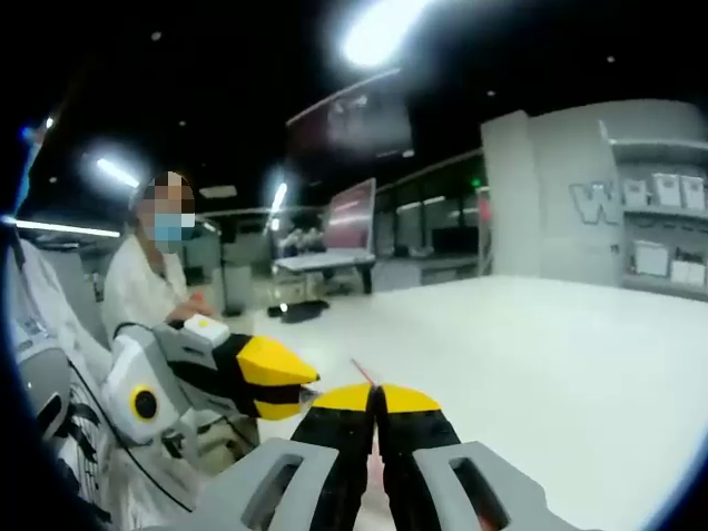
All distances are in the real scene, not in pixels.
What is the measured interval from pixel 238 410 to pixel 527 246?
2811mm

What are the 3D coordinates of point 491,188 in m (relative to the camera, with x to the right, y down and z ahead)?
(1.644, -0.951, 2.402)

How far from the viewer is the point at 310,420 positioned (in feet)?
0.236

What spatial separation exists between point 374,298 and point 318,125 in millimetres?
693

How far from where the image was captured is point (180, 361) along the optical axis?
0.403ft

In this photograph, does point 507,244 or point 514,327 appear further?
point 507,244

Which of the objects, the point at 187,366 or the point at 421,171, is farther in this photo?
the point at 421,171

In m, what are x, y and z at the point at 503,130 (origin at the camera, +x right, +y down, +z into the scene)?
(1.786, -1.678, 2.104)

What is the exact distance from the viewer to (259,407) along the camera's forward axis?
0.431 ft

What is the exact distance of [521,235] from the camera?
214.7cm

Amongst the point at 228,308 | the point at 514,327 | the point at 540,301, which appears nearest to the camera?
the point at 514,327

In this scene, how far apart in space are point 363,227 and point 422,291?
0.316m

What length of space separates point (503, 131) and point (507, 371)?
9.980 feet

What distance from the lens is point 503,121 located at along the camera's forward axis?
2.078 metres

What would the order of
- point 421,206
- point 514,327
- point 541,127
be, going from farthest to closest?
1. point 421,206
2. point 541,127
3. point 514,327

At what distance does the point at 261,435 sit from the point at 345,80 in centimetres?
282.7

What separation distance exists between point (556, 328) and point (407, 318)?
1.100 feet

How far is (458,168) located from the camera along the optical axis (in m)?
3.272

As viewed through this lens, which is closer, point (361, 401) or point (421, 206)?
point (361, 401)

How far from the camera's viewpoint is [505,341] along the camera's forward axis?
0.329 meters

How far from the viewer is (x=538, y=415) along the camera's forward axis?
0.144 metres

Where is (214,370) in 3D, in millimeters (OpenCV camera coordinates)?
(-92, 66, 123)

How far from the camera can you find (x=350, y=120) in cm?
71.1
